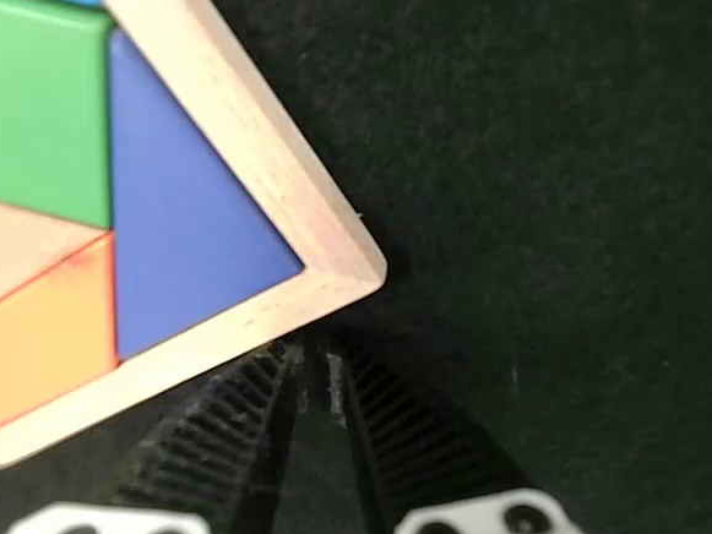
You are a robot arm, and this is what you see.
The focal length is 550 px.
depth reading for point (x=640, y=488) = 14 cm
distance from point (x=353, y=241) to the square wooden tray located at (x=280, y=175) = 2 cm
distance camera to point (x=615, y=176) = 10 cm
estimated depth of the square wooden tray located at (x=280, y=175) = 10 cm
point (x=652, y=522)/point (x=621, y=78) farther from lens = point (x=652, y=522)
